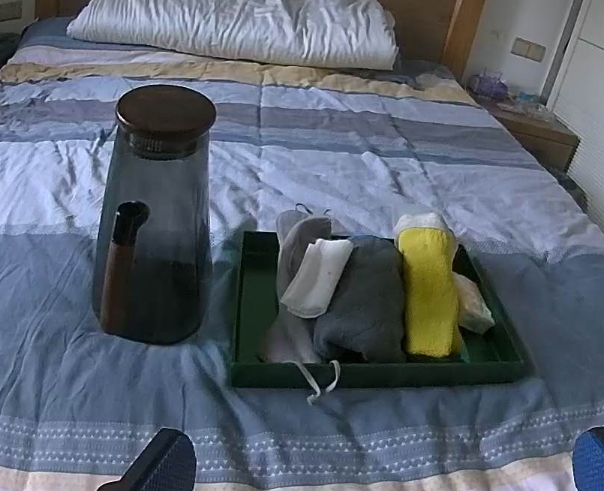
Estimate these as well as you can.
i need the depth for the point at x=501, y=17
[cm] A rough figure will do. Somewhere near 204 centimetres.
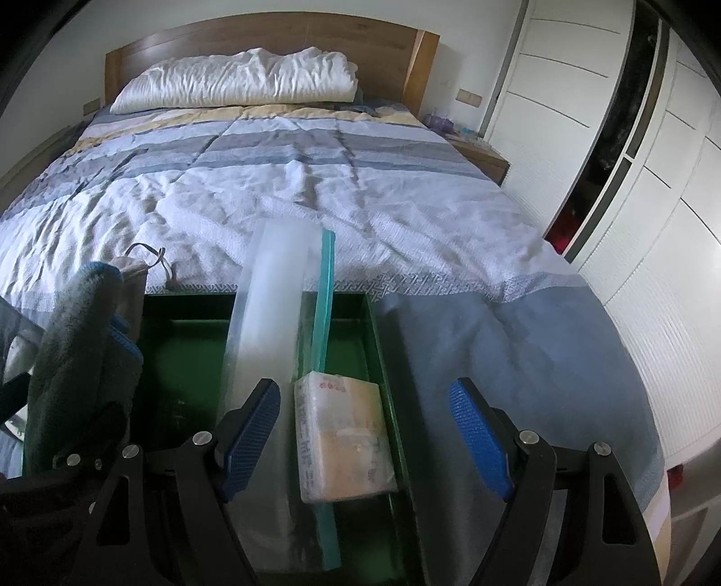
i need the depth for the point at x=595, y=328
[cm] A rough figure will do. Somewhere near 30 centimetres.
